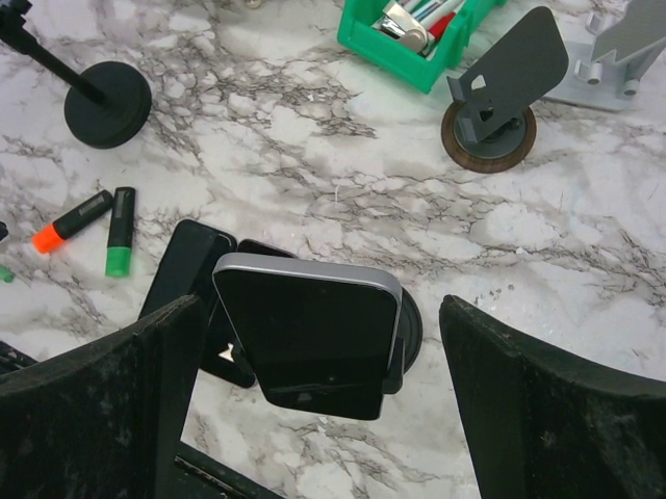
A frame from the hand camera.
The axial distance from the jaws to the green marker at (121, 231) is 235 mm.
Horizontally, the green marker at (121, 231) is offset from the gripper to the left.
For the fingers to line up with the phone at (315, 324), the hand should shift 2 mm left.
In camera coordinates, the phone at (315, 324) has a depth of 163 mm.
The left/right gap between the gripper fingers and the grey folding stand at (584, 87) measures 258 mm right.
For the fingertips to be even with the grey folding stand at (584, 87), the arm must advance 307 mm.
